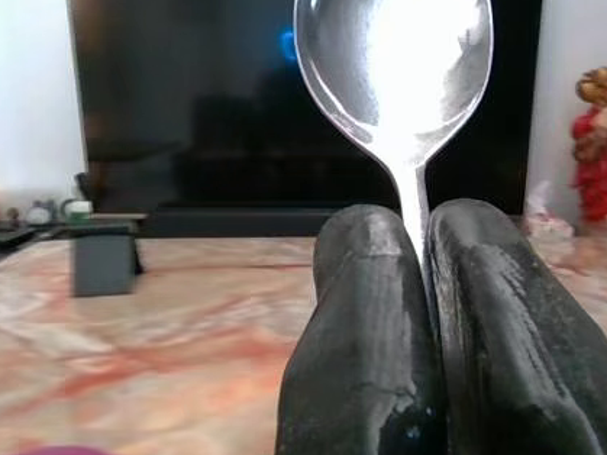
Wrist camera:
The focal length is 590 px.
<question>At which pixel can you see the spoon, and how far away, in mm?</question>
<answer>(394,23), 116 millimetres</answer>
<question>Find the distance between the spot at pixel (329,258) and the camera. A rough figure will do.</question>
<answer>84 millimetres</answer>
